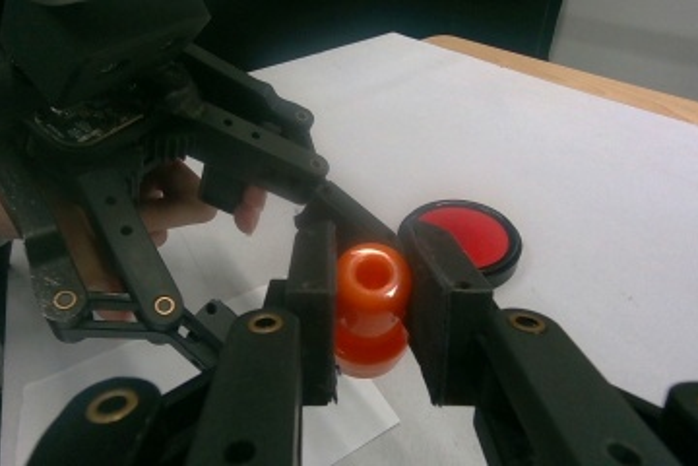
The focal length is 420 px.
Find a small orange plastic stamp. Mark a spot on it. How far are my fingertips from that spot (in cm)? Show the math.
Where the fingertips would meet: at (365, 264), depth ≈ 11.2 cm
Small orange plastic stamp: at (371, 266), depth ≈ 9.7 cm
Forward = object depth - fingertip depth = 9.7 - 11.2 = -1.5 cm
Right of the fingertips ≈ 0.0 cm
Down from the fingertips ≈ -0.1 cm
Distance = √(forward² + right² + down²) = √((-1.5)² + 0.0² + (-0.1)²) = 1.5 cm
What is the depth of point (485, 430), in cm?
7.2
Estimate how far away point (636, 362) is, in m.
0.186
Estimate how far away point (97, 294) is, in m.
0.106
